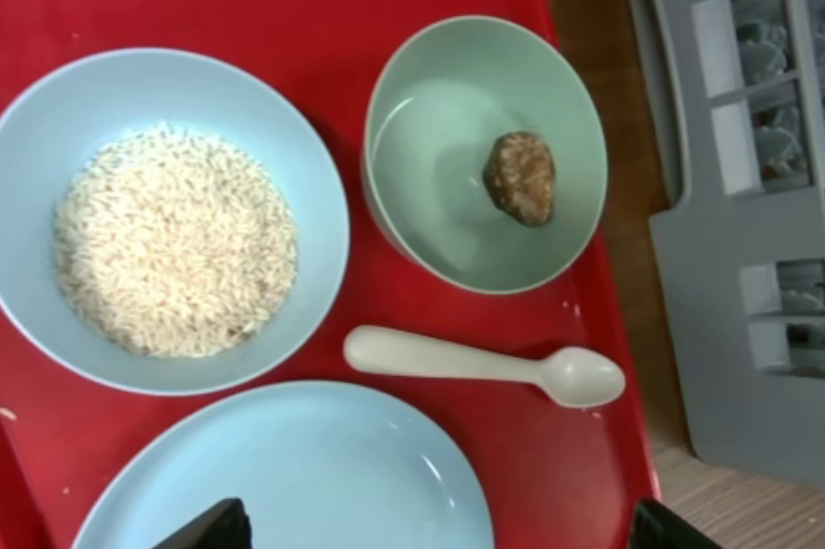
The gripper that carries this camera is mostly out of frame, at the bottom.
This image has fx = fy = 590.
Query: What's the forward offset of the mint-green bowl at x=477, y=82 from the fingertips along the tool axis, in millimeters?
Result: 237 mm.
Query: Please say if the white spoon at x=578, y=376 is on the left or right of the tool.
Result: Right.
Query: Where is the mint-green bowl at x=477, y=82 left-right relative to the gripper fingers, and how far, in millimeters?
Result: Right 16 mm.
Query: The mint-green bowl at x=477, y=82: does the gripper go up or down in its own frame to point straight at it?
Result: Up.
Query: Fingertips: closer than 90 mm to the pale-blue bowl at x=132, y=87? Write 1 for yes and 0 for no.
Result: 0
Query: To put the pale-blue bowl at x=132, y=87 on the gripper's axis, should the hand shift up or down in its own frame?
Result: Up.
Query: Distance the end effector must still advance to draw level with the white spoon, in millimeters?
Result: 201 mm.
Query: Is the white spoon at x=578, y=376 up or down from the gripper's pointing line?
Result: Down.
